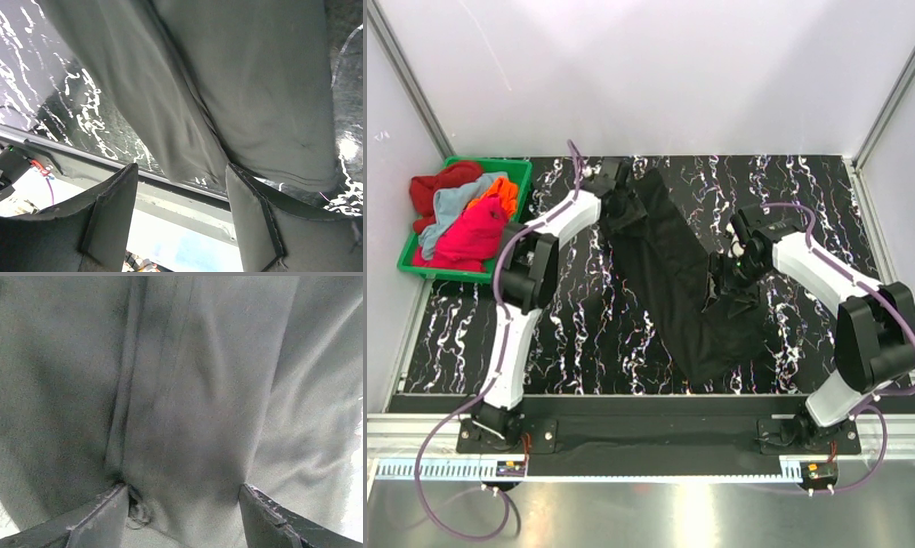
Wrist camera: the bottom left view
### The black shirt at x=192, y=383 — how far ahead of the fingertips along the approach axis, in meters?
0.034 meters or so.

